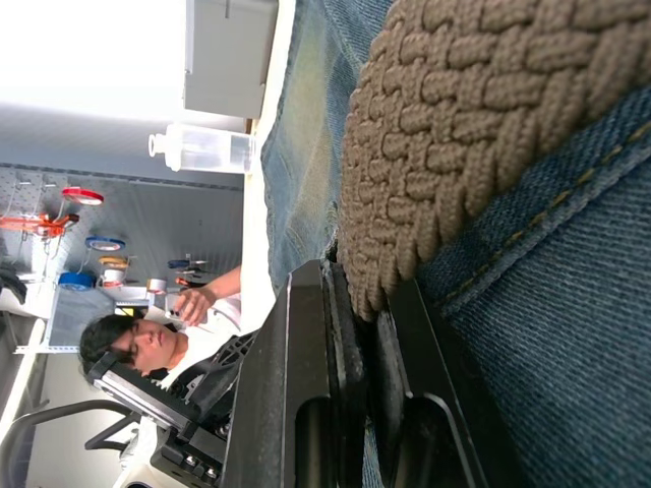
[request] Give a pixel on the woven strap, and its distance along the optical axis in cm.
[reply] [458, 123], 5.6 centimeters
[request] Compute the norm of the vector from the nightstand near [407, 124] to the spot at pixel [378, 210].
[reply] The camera can't see the nightstand from here.
